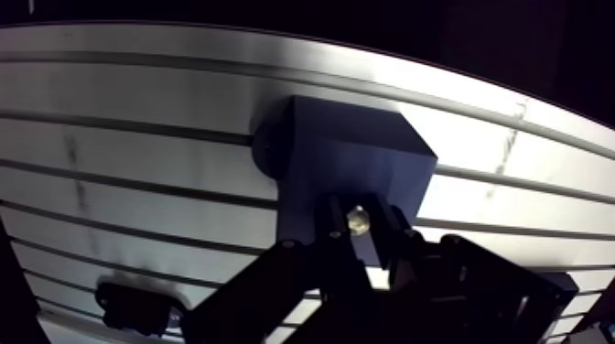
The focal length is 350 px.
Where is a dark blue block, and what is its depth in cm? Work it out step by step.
Location: (360, 153)
Edges: (287, 168), (428, 180)
Apparent size = √((428 − 287)² + (180 − 168)²) = 142 px
Physical size ≈ 7.3 cm
Depth = focal length × physical size ÷ apparent size = 350 × 7.3 ÷ 142 = 18.0 cm
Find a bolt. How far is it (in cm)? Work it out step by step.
Location: (360, 216)
Edges: (358, 205), (358, 234)
Apparent size = 234 − 205 = 29 px
Physical size ≈ 1.5 cm
Depth = focal length × physical size ÷ apparent size = 350 × 1.5 ÷ 29 = 18.1 cm
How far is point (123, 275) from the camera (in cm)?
30.9
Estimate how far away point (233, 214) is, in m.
0.270
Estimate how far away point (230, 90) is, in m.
0.222
